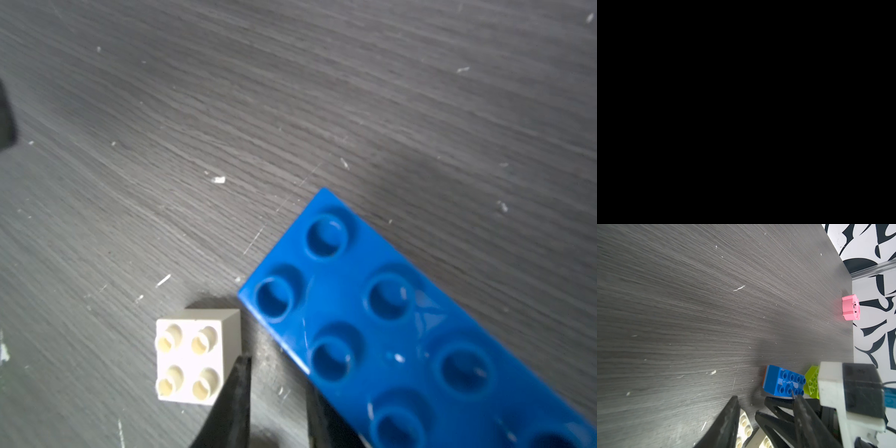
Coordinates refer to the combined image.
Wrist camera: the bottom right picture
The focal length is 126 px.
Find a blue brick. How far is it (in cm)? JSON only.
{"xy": [785, 383], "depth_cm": 17.4}
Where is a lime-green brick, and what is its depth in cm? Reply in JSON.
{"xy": [813, 382], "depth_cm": 28.8}
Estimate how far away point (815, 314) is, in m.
0.358
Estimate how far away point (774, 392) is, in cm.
16.3
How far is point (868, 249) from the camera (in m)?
0.561
